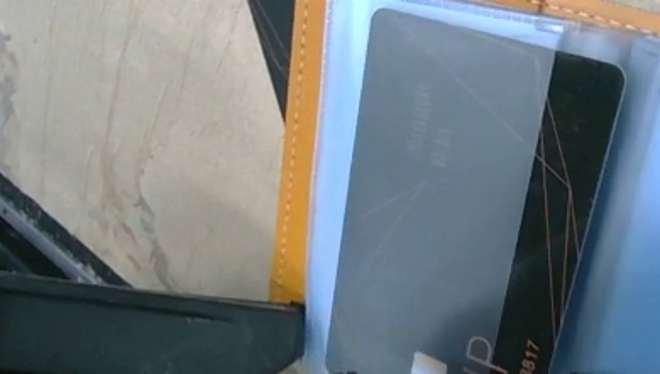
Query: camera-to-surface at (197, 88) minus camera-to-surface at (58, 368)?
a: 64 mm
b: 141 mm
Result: a
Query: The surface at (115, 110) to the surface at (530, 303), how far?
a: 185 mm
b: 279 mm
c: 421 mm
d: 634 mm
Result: a
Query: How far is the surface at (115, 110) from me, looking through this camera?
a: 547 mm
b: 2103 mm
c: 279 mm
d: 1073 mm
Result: c
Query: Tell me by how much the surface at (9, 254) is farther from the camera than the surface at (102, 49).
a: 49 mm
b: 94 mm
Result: b
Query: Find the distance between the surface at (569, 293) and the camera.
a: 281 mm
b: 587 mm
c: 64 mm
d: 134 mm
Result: d
